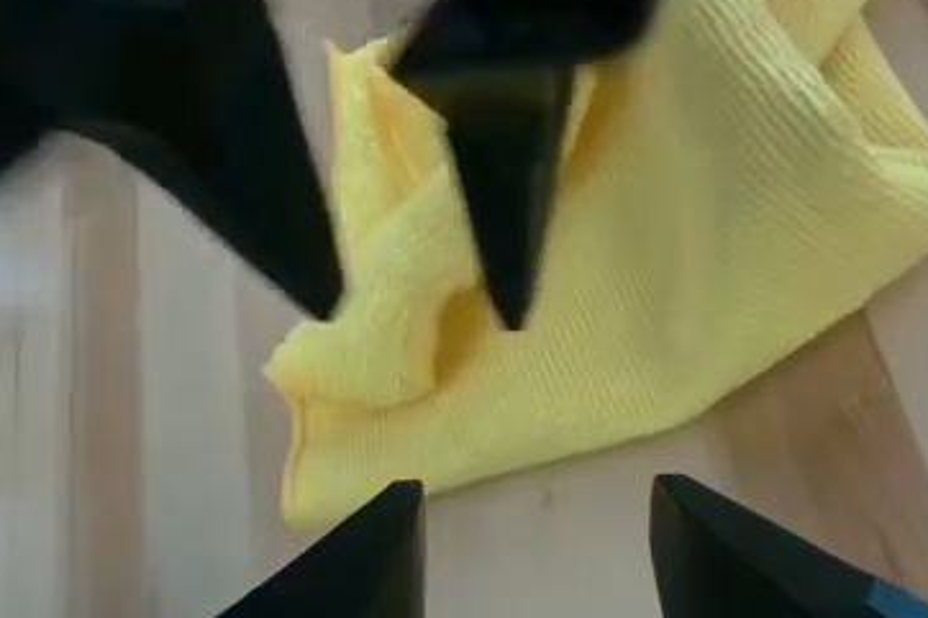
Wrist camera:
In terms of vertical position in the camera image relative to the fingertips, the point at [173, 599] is further down.
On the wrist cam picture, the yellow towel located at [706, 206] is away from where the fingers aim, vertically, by 0.028 meters up.
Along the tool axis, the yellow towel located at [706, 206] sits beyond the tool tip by 0.079 meters.
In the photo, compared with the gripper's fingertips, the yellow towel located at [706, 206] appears higher.
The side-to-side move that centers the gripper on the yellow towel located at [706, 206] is 0.042 meters to the right.
